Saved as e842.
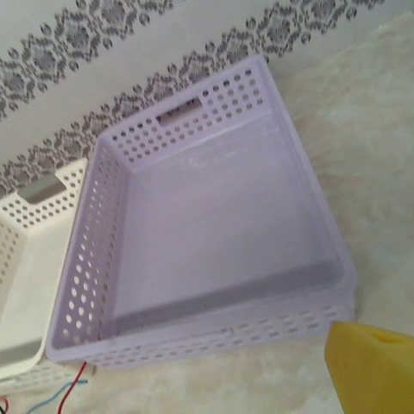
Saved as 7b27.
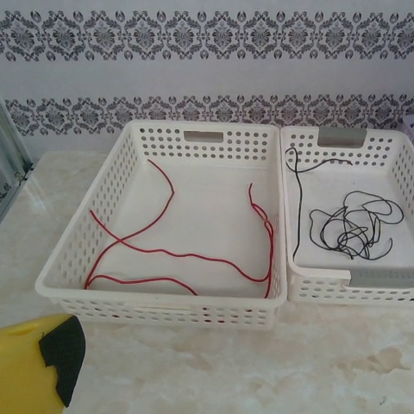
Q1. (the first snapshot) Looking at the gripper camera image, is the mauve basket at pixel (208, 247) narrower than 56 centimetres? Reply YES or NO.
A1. YES

